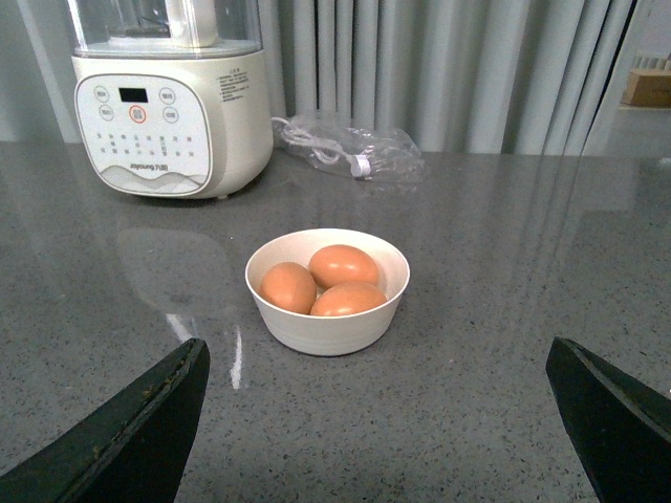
Along the tool's pointing axis, how far past the tip is the egg located at (287, 287)? 17 centimetres
How far forward must the end effector still travel before its fingertips come level with the bowl located at (320, 335)? 13 centimetres
how much do we shift the wrist sideways to center the fingers on the bowl located at (320, 335) left 2 centimetres
Can you confirm the jaws are lined up with the egg located at (287, 287) to within 5 centimetres? (Y/N) N
